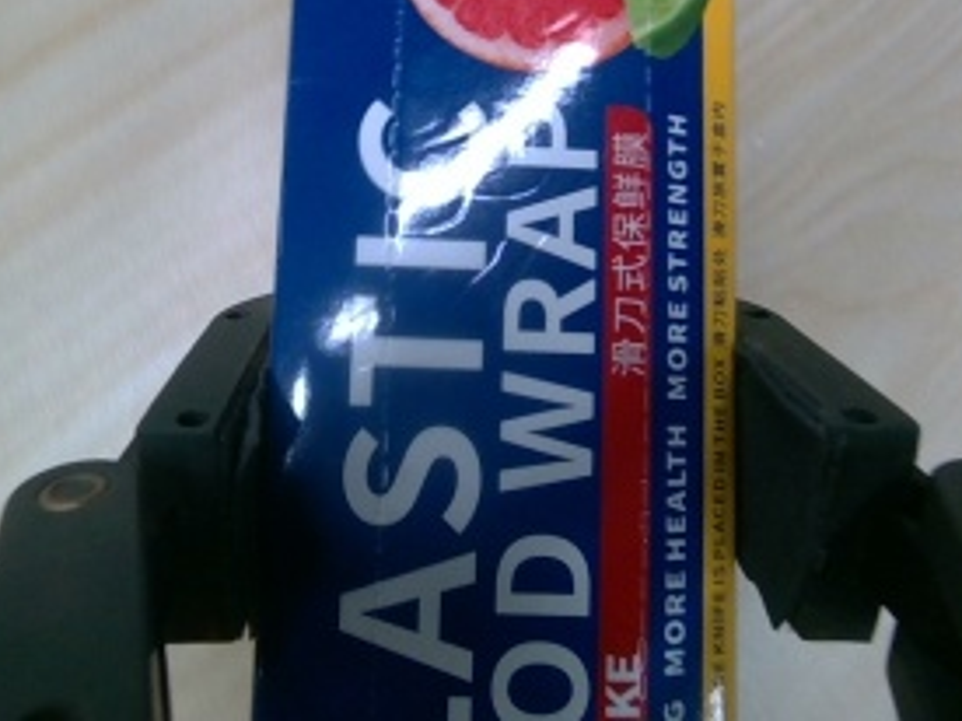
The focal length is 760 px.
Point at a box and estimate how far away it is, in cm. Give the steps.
Position in the image: (494, 197)
Edge pixels: (274, 298), (736, 303)
Size in pixels = sqrt((736 - 274)**2 + (303 - 298)**2) = 462 px
True size ~ 5.3 cm
Distance from the camera = focal length * true size / size in pixels = 760 * 5.3 / 462 = 8.7 cm
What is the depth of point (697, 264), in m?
0.087
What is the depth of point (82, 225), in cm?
12.9
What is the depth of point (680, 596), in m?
0.082
